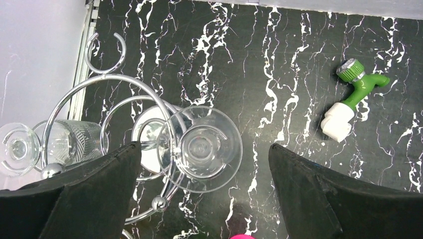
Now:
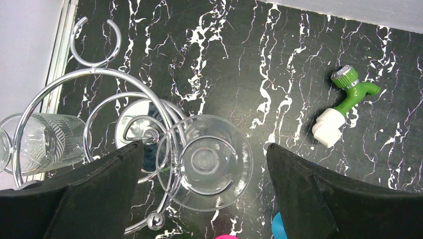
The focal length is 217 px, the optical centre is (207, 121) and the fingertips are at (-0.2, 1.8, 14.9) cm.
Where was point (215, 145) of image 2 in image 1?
[209, 134]
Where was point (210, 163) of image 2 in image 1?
[205, 150]
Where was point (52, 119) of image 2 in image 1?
[74, 124]
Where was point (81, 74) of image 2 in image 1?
[94, 81]
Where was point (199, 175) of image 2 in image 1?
[195, 160]
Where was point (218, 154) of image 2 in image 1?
[212, 141]
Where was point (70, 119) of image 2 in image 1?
[89, 125]
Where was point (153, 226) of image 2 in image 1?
[158, 209]
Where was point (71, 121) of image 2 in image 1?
[90, 126]
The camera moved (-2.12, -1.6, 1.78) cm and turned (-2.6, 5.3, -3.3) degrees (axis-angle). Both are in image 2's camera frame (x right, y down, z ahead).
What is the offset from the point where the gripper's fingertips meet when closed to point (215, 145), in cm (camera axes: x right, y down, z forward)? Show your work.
In image 1: (209, 134)
Lens distortion: small
Corrected for the turn = (209, 134) rotated by (2.6, -5.3, 3.3) degrees = (188, 124)
Disparity in x = 188 - 215 = -27 px
Pixels from centre = 188 - 207 = -19 px
Depth = (focal length · move right - pixels from centre · move ahead) / disparity = (217 · (-2.12) - (-19) · 1.78) / (-27) = (-460.04 - (-33.82)) / (-27) = -426.22 / (-27) = 15.8 cm
Right of the camera = (x - centre x) · depth / focal length = (215 - 207) · 15.8 / 217 = 0.6 cm
Down from the camera = (y - centre y) · depth / focal length = (145 - 121) · 15.8 / 217 = 1.7 cm
Offset = (right, down, depth) - fingertips = (0.6, 1.7, 15.8) - (-0.2, 1.8, 14.9) = (0.8, -0.1, 0.9) cm
Between the fingers? maybe
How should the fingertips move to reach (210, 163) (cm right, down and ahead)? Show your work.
In image 1: (205, 150)
Lens distortion: small
Corrected for the turn = (205, 150) rotated by (2.6, -5.3, 3.3) degrees = (184, 139)
Disparity in x = 184 - 210 = -26 px
Pixels from centre = 184 - 207 = -23 px
Depth = (focal length · move right - pixels from centre · move ahead) / disparity = (217 · (-2.12) - (-23) · 1.78) / (-26) = (-460.04 - (-40.94)) / (-26) = -419.1 / (-26) = 16.1 cm
Right of the camera = (x - centre x) · depth / focal length = (210 - 207) · 16.1 / 217 = 0.2 cm
Down from the camera = (y - centre y) · depth / focal length = (163 - 121) · 16.1 / 217 = 3.1 cm
Offset = (right, down, depth) - fingertips = (0.2, 3.1, 16.1) - (-0.2, 1.8, 14.9) = (0.4, 1.3, 1.2) cm
Between the fingers? maybe
